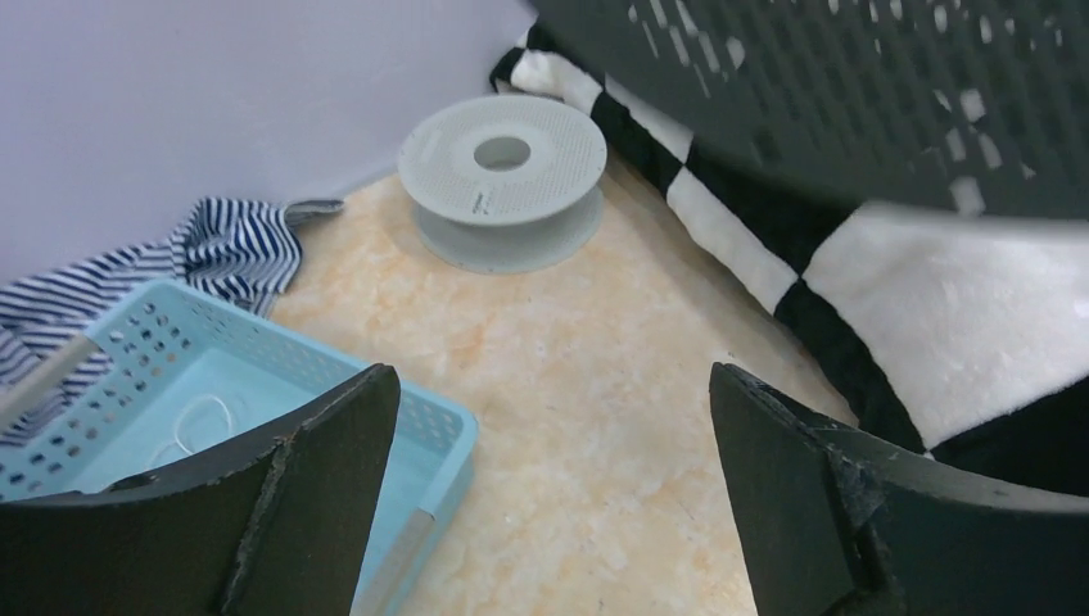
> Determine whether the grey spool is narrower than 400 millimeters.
yep
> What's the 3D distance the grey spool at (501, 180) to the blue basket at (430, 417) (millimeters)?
239 millimeters
